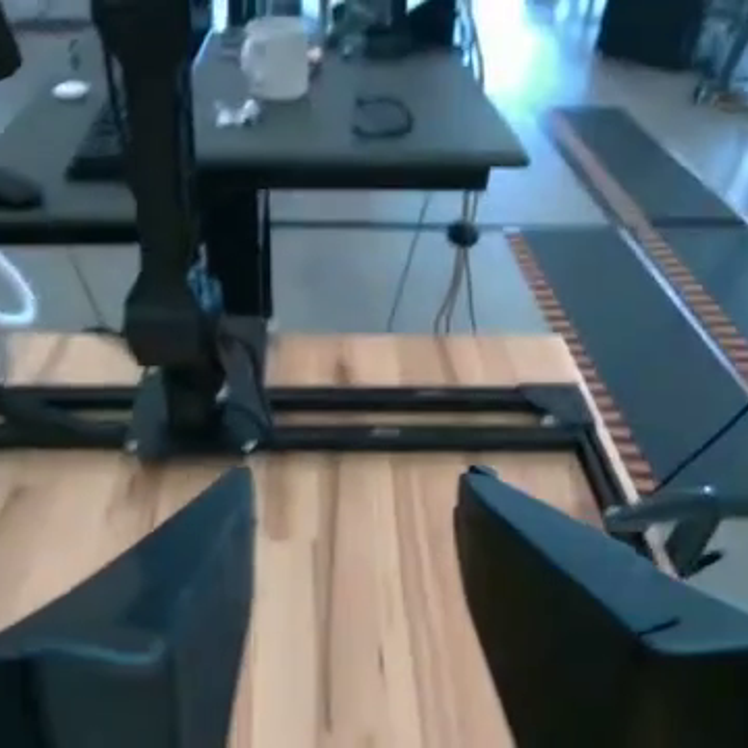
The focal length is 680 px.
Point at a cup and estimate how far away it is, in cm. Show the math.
Location: (273, 59)
Edge pixels: (242, 59), (308, 59)
Apparent size = 308 - 242 = 66 px
True size: about 9.8 cm
Distance from the camera = focal length * true size / apparent size = 680 * 9.8 / 66 = 101.0 cm
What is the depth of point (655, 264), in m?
2.69
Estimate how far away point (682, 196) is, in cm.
313.2
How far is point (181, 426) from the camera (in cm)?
64.0
